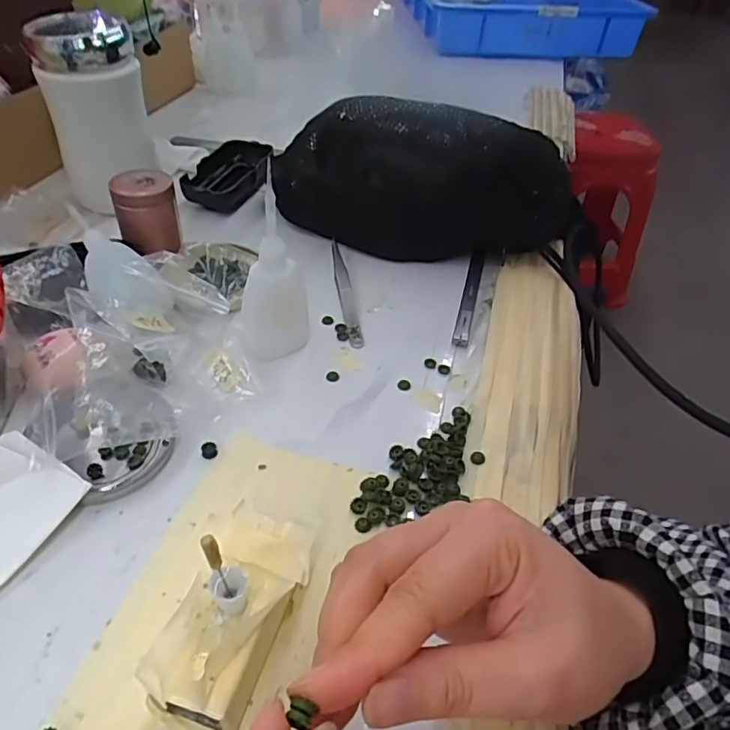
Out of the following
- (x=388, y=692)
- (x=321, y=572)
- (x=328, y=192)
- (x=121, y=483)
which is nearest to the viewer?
(x=388, y=692)

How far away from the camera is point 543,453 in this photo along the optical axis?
329mm

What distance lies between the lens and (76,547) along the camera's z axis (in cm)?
27.2

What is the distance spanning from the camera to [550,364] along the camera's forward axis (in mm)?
387

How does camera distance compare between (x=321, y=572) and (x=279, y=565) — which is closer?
(x=279, y=565)

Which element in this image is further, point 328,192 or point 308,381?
point 328,192

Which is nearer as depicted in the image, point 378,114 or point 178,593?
point 178,593

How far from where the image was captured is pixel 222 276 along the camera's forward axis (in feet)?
1.347

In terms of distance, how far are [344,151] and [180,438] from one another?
27.9 cm

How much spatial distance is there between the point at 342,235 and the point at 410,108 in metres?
0.121

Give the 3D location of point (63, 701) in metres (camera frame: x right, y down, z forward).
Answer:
(-0.121, 0.135, 0.225)

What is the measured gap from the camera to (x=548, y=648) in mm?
175

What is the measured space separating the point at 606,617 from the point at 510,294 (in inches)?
11.41

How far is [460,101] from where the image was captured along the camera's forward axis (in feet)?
3.542

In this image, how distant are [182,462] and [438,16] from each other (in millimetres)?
815

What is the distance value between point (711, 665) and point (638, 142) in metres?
1.661

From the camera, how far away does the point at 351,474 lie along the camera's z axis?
31.4cm

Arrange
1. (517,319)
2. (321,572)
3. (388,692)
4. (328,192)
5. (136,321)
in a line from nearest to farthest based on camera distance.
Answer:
(388,692)
(321,572)
(136,321)
(517,319)
(328,192)

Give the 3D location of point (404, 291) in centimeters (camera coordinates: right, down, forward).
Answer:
(3.1, -5.7, 44.3)

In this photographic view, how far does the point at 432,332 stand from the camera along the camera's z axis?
15.85 inches

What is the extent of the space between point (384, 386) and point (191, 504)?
0.139 m

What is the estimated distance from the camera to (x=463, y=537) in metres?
0.188

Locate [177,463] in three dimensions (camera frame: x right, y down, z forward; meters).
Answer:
(-0.103, 0.054, 0.310)
